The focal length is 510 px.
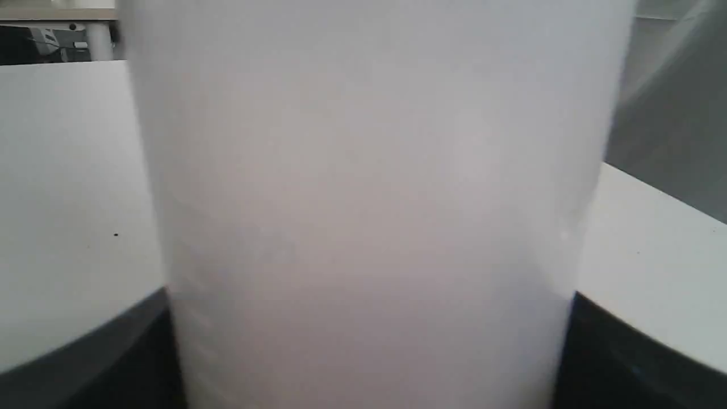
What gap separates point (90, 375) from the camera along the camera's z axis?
0.069 metres

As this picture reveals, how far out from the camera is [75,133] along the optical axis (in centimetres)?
37.9

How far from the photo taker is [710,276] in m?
0.259

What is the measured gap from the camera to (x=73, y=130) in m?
0.383

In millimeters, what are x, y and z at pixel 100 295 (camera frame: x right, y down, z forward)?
(-110, 42, 212)

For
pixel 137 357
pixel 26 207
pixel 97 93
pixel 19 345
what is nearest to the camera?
pixel 137 357

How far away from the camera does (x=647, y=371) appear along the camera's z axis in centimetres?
7.3

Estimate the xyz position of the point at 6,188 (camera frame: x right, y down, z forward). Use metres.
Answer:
(-0.205, -0.003, 0.292)

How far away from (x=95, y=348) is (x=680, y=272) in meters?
0.272

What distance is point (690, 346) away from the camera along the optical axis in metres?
0.208

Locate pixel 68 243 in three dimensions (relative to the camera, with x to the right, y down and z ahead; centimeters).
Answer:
(-14.3, 2.4, 24.6)

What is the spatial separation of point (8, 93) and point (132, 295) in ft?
1.170

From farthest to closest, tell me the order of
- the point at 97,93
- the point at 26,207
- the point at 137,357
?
the point at 97,93 → the point at 26,207 → the point at 137,357

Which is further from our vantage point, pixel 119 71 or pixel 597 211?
pixel 119 71

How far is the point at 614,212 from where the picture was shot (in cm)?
32.0

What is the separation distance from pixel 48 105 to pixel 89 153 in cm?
12.9

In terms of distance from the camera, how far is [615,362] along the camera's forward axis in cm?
7.8

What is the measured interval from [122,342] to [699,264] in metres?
0.285

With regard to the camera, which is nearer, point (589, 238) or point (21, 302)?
point (21, 302)

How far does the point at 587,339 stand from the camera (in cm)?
8.6

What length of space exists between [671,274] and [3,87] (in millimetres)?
551

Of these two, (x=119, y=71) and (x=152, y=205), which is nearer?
(x=152, y=205)

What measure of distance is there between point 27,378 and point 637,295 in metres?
0.244
